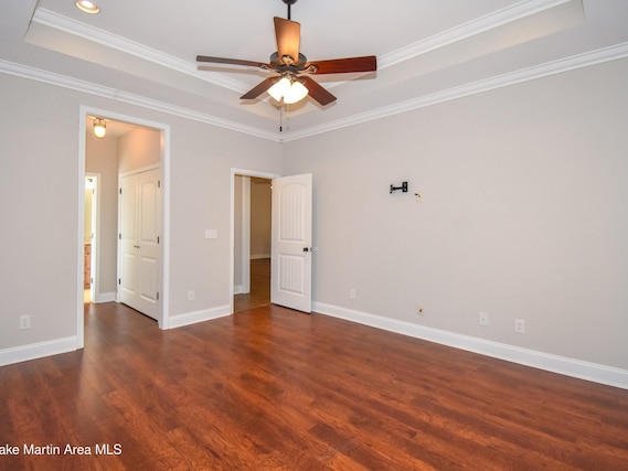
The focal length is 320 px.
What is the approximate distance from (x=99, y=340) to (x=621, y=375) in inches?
197

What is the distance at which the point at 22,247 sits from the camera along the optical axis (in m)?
2.90

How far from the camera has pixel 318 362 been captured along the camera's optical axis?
10.1 feet

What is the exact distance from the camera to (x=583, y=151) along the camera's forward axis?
287 cm

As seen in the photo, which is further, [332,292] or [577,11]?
[332,292]

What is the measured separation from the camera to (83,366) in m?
2.83

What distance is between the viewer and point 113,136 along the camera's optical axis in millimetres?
5226

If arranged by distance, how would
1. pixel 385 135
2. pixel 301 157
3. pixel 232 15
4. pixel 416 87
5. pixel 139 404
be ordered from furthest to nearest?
pixel 301 157 → pixel 385 135 → pixel 416 87 → pixel 232 15 → pixel 139 404

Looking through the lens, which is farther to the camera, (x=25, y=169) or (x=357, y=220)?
(x=357, y=220)

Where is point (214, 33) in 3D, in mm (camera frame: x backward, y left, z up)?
(-2918, 932, 1887)

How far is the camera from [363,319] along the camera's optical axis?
4.29 metres

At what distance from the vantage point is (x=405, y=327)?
3.91 meters

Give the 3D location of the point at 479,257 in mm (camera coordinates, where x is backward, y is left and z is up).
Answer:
(-3386, -1721, -230)

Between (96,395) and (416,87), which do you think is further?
(416,87)

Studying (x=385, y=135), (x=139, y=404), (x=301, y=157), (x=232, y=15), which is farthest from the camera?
(x=301, y=157)

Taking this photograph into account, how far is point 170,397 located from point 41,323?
1.75m

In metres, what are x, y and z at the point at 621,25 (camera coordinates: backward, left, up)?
(-2.43, -2.25, 1.54)

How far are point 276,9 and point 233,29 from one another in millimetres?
509

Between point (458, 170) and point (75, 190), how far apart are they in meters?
4.08

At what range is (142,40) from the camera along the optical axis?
9.82 feet

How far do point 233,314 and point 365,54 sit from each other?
3.72 metres

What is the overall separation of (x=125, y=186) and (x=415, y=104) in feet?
14.8

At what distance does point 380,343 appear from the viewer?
3606mm
